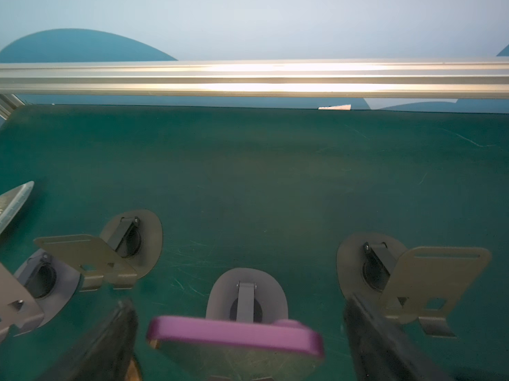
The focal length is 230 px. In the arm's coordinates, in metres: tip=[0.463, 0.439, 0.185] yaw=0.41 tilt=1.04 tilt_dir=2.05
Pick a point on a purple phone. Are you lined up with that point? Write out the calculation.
Purple phone: pixel (244, 352)
Where the gripper would land if lowered vertically: (253, 322)
Gap right in the image: about 0.003 m
Gap up in the image: about -0.015 m
Image right, in the arm's axes = (cos(yaw), sin(yaw)) = (cos(0.41), sin(0.41)) = (0.917, 0.399)
Image up, in the arm's axes = (-sin(yaw), cos(yaw)) = (-0.399, 0.917)
Move = gap right * image right + gap up * image up = 0.003 * (0.917, 0.399) + (-0.015) * (-0.399, 0.917) = (0.009, -0.013) m
New position = tip + move = (0.463, 0.439) + (0.009, -0.013) = (0.472, 0.426) m
Length of the move = sqrt(0.009^2 + (-0.013)^2) = 0.016 m
Lined up (within 0.02 m)? 0.016 < 0.02, so yes
